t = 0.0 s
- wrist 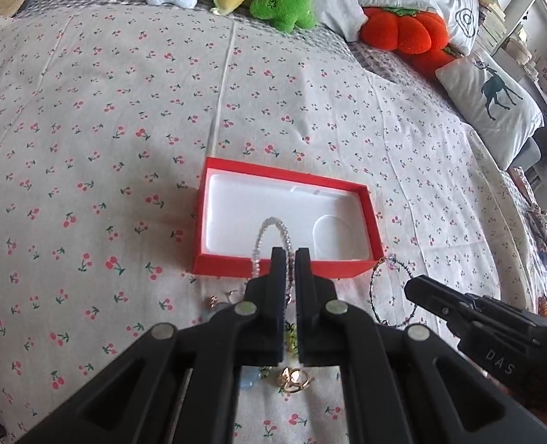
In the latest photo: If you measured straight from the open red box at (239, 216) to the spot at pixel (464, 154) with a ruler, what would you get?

57.1 centimeters

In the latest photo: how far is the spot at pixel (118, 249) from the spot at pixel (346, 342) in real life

20.8 centimeters

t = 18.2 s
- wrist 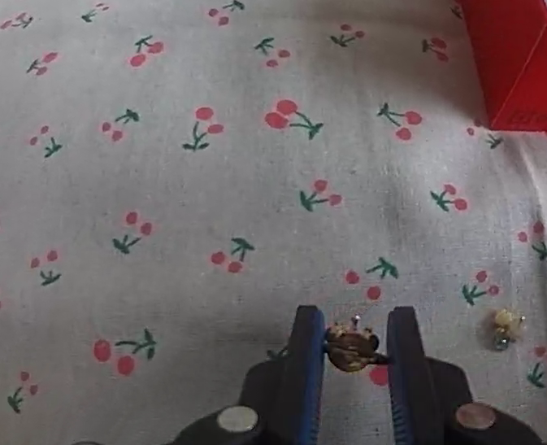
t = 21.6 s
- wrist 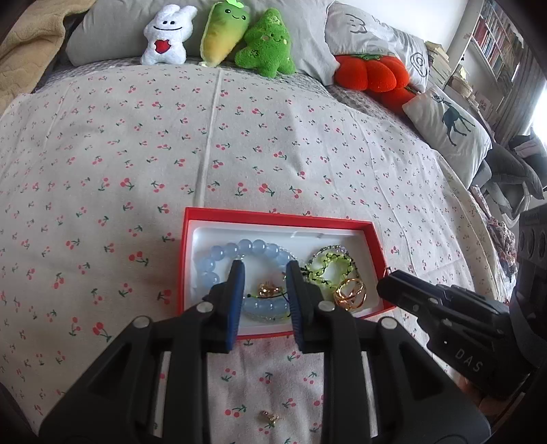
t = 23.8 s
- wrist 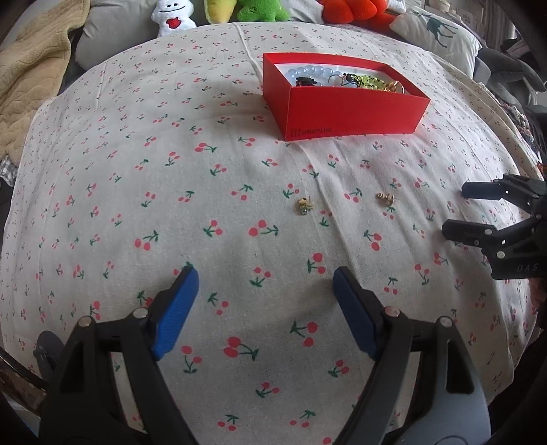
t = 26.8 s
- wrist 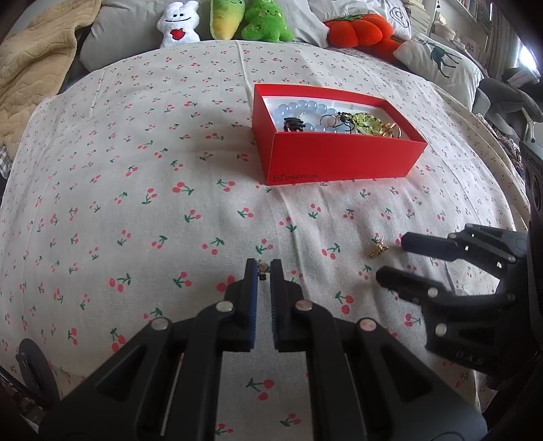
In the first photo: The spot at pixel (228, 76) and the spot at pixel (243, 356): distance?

36.9 centimeters

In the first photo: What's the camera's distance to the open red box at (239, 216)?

23.5 centimeters

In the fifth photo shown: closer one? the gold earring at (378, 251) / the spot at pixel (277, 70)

The gold earring at (378, 251)

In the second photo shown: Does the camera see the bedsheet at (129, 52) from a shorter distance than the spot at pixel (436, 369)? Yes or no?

No

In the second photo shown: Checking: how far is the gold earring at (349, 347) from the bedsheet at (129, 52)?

13.2 centimeters

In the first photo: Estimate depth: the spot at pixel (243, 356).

7.0 centimeters

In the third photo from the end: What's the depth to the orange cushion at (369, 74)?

53.6 centimeters

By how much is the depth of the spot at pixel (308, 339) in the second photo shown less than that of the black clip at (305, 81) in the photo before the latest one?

4.7 centimeters

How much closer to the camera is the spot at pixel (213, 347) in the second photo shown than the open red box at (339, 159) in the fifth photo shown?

3.2 centimeters

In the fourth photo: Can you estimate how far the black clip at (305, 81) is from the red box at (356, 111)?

5.5 centimeters

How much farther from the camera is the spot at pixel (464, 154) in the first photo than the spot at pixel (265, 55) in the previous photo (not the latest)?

32.9 centimeters

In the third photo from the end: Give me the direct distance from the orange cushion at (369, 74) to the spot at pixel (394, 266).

65.7 centimeters

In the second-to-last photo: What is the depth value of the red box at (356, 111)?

16.3 centimeters

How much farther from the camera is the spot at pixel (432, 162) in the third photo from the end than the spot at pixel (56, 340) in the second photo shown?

28.4 centimeters

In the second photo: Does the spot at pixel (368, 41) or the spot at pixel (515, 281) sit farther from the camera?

The spot at pixel (368, 41)

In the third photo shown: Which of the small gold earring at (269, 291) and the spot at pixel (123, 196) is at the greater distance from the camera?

The spot at pixel (123, 196)

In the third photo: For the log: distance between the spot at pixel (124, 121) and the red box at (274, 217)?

25.2 centimeters

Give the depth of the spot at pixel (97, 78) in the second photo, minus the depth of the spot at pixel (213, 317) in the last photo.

10.3 centimeters

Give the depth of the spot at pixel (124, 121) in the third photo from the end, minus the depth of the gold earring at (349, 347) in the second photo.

10.6 centimeters

